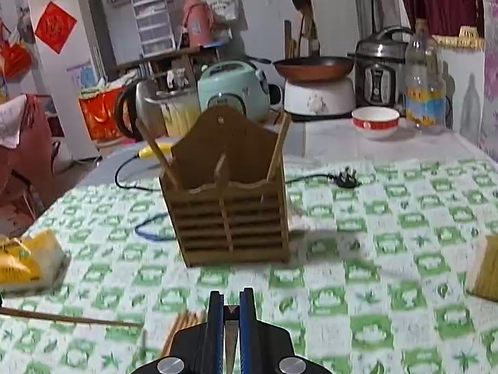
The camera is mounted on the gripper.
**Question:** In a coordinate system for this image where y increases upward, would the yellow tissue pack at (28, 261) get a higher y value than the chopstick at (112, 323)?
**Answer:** yes

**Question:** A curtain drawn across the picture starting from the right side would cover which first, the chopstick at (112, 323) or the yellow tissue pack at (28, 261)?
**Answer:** the chopstick

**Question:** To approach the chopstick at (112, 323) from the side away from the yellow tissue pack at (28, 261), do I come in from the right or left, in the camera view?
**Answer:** right

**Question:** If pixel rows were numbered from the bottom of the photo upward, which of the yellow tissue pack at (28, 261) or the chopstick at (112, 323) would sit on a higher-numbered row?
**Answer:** the yellow tissue pack

